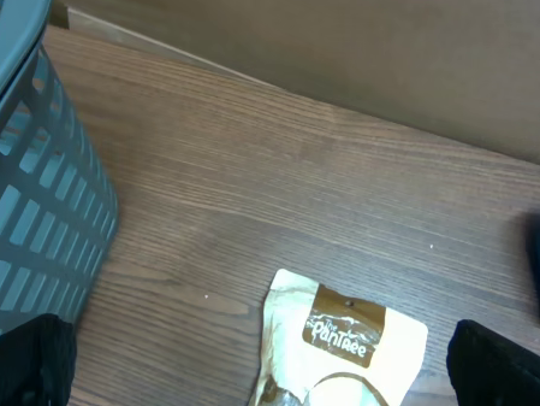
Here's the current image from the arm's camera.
What distance separates the spot at pixel (539, 221) from the camera in mm? Digits only.

436

What distance separates the spot at pixel (218, 200) from the camera in mm? Digits only.

427

depth from camera for the spot at pixel (173, 28)
Give it in mm. Digits only.

472

What is the depth value of the spot at pixel (396, 321) in mm? Digits only.

379

